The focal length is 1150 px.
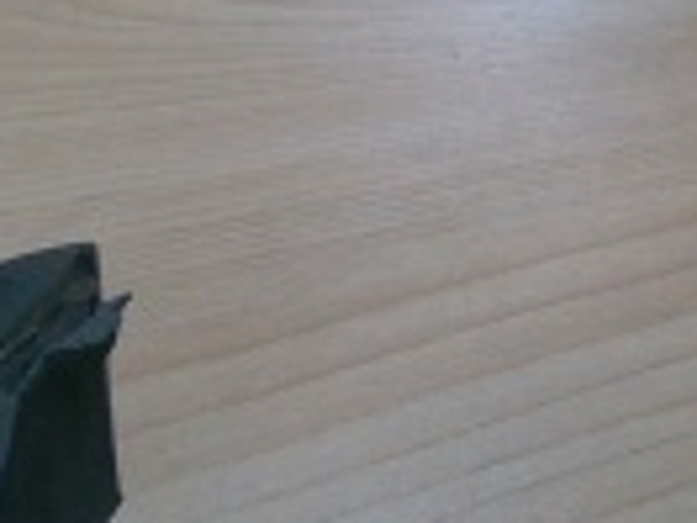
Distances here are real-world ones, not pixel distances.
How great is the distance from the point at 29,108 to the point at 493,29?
111 millimetres

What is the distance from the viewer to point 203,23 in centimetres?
27.2

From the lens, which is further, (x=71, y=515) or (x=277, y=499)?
(x=277, y=499)

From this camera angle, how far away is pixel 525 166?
0.251m

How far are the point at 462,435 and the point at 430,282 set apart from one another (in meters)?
0.035

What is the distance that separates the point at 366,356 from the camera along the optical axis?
0.217m

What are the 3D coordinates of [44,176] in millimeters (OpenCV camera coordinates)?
(-62, -17, 237)

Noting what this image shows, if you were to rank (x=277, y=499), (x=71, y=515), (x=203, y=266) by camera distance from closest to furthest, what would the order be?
(x=71, y=515) < (x=277, y=499) < (x=203, y=266)

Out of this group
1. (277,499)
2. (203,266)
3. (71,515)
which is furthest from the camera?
(203,266)

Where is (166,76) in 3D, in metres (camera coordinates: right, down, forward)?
(-0.041, -0.041, 0.258)

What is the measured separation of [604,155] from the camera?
0.256 metres

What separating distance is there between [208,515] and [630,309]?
94mm

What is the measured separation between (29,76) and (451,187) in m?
0.096

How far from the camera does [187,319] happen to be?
0.218 m

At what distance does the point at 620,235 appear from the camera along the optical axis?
9.49 inches

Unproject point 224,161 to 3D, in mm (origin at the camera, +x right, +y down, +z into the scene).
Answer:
(-26, -21, 244)

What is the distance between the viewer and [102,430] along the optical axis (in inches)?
3.76

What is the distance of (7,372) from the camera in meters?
0.081

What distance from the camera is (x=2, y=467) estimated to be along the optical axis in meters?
0.078

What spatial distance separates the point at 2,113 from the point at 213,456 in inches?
3.72

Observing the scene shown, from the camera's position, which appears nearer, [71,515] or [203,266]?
[71,515]
